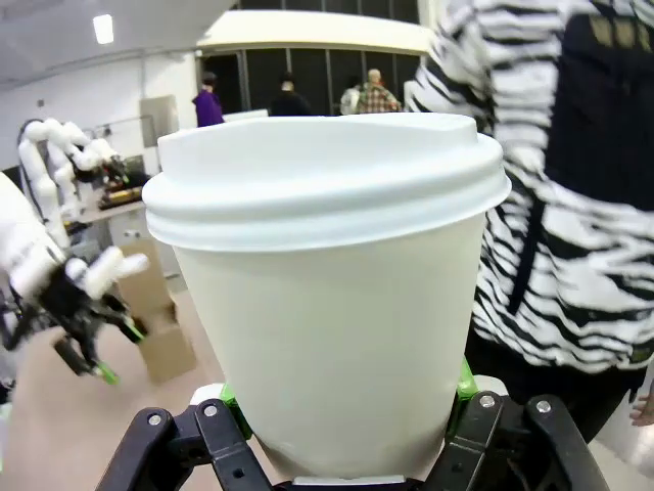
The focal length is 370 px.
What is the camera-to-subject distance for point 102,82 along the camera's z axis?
4.743 m

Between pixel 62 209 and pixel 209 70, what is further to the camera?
pixel 209 70

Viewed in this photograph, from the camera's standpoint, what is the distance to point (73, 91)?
4.516 m

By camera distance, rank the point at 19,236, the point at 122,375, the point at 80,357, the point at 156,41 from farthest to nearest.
1. the point at 156,41
2. the point at 122,375
3. the point at 80,357
4. the point at 19,236

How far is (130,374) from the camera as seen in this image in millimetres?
592

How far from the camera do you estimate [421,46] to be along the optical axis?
6554 millimetres

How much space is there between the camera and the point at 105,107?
491.2cm

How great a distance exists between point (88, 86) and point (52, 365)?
592.1cm

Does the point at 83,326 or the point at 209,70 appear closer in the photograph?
the point at 83,326

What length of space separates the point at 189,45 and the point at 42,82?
100.29 inches

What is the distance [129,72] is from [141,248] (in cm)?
596.6

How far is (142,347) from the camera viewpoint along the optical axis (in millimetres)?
547

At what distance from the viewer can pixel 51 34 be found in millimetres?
2699

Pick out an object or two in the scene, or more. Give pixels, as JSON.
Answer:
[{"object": "cup", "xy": [332, 297]}]

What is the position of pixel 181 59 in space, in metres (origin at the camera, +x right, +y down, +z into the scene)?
(-2.423, -3.220, 5.275)

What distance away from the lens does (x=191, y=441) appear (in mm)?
88

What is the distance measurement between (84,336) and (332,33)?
6705 millimetres

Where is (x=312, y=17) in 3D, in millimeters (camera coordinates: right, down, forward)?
(-262, -4084, 5553)
